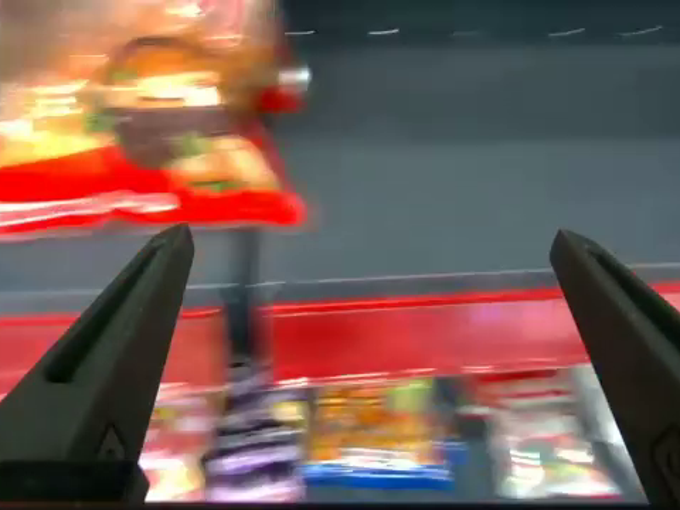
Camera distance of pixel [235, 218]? Close to 237 millimetres.
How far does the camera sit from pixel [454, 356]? Approximately 226 millimetres.
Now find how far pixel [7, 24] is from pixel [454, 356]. Looks like 289 millimetres.
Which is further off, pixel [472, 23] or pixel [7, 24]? Pixel [472, 23] is further away.
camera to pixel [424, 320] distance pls Pixel [424, 320] sits about 216 millimetres away.
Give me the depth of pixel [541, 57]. Its depth is about 400 millimetres.
